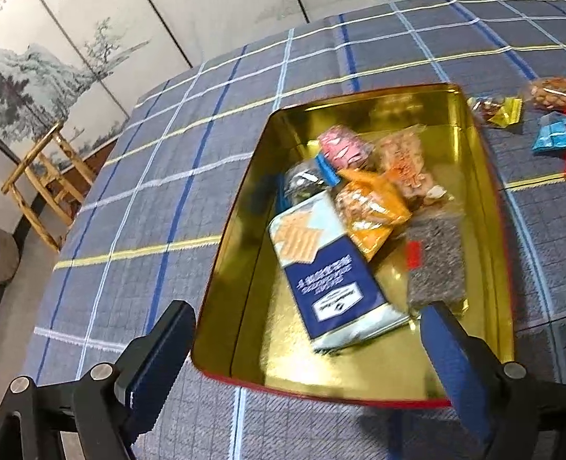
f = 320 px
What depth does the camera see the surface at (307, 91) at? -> about 38.3 centimeters
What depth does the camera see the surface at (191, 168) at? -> about 38.6 centimeters
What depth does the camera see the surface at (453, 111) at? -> about 23.9 centimeters
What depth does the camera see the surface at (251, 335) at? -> about 22.5 centimeters
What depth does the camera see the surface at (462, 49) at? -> about 32.1 centimeters
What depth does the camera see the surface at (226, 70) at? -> about 54.9 centimeters
